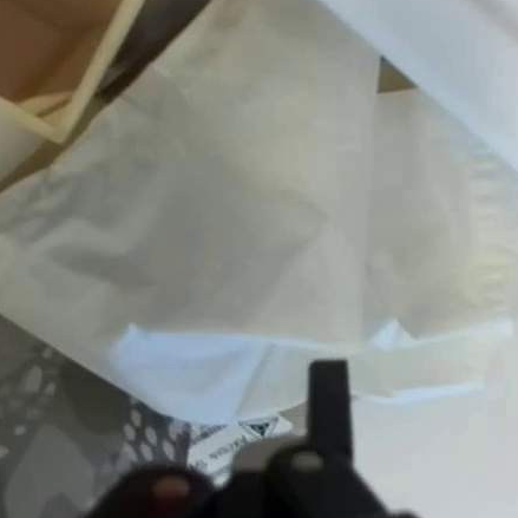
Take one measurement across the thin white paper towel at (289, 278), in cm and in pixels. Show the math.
Physical size ≈ 14.5 cm
Opposite edges: (100, 114), (425, 396)
Size in the image = √((425 − 100)² + (396 − 114)²) = 430 px
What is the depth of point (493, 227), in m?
0.276
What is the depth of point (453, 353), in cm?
30.4
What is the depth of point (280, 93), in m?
0.242
